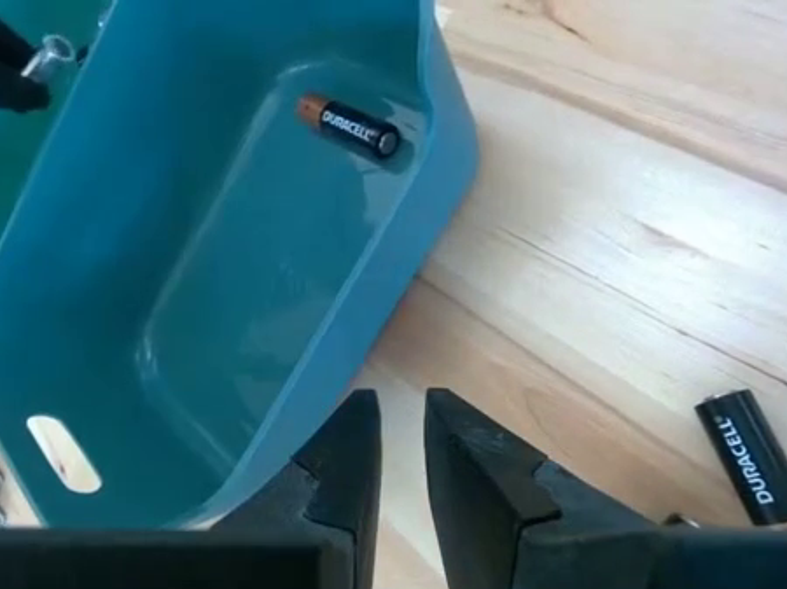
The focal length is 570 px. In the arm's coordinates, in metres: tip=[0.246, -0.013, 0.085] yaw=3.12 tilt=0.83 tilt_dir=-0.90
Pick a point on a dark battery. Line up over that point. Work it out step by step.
Dark battery: pixel (738, 429)
Spot straight below the gripper: (539, 435)
Offset right in the image ≈ 0.053 m
Offset up in the image ≈ -0.001 m
Image right, in the arm's axes = (cos(yaw), sin(yaw)) = (cos(3.12), sin(3.12)) = (-1.000, 0.022)
Image up, in the arm's axes = (-sin(yaw), cos(yaw)) = (-0.022, -1.000)
Move = offset right · image right + offset up · image up = 0.053 · (-1.000, 0.022) + (-0.001) · (-0.022, -1.000) = (-0.053, 0.002) m
New position = tip + move = (0.246, -0.013) + (-0.053, 0.002) = (0.193, -0.011) m
Length of the move = √((-0.053)² + 0.002²) = 0.053 m
Lined up already (within 0.02 m)? 0.053 ≥ 0.02, so no
